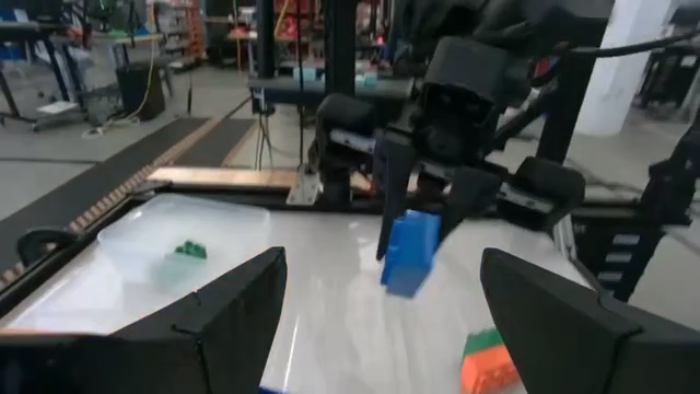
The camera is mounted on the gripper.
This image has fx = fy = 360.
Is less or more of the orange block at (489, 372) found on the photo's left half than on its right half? less
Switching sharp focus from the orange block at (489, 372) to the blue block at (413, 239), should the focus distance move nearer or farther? nearer
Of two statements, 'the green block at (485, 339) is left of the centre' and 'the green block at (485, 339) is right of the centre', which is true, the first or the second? the second
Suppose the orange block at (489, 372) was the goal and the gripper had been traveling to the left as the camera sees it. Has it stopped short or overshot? overshot
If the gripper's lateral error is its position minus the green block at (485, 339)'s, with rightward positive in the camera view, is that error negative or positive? negative
